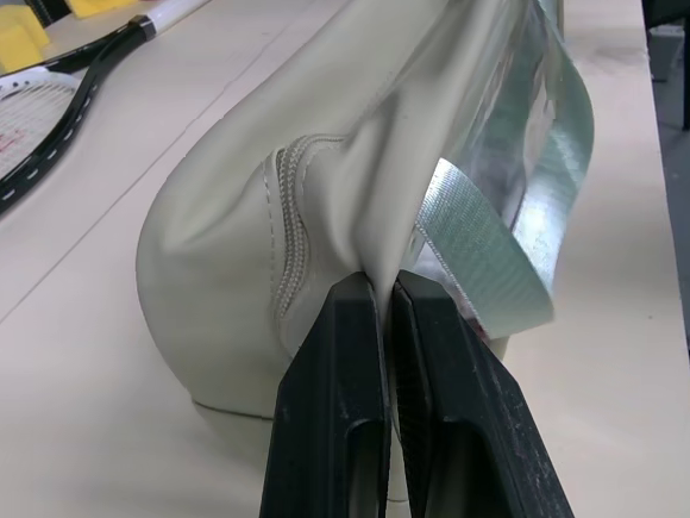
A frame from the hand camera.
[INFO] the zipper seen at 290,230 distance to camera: 4 inches
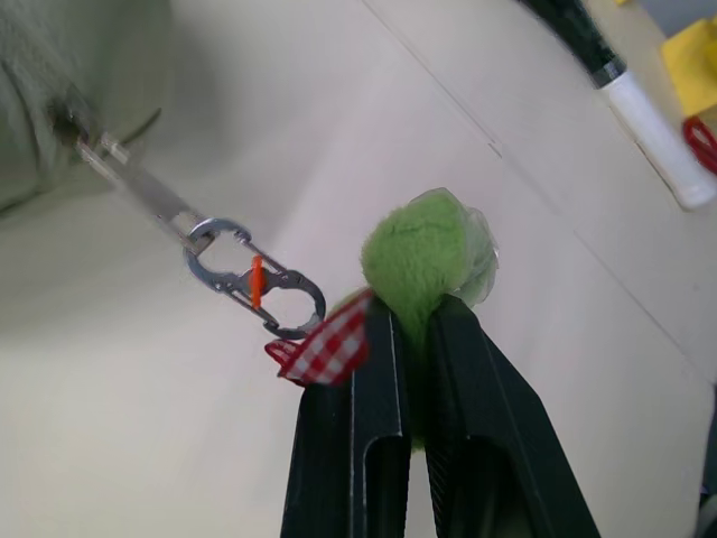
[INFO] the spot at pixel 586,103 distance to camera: 17 inches
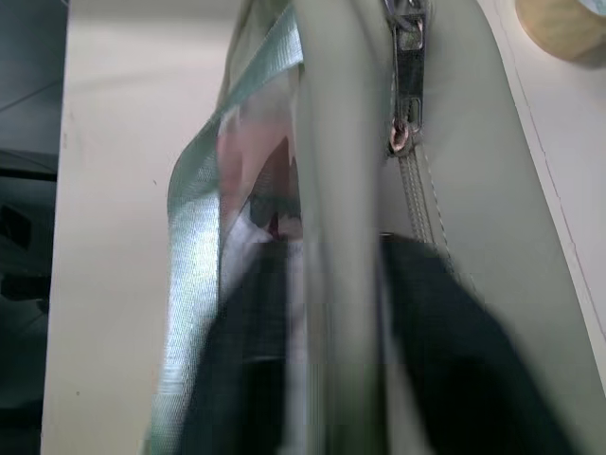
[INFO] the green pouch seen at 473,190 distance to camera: 4 inches
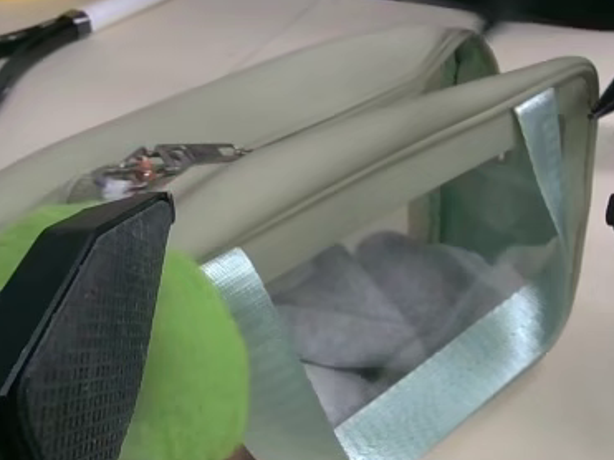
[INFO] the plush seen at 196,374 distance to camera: 5 inches
